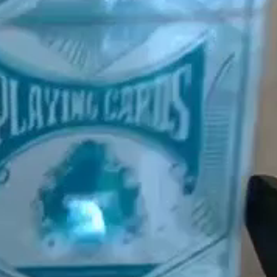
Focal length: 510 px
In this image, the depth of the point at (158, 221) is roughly 4.4 inches.
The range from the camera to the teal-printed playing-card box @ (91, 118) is 4.0 inches.
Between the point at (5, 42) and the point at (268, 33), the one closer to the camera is the point at (5, 42).
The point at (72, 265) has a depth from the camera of 4.3 inches.
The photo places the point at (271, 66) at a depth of 5.0 inches.
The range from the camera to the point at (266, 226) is 4.2 inches.
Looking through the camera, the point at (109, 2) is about 3.7 inches away.
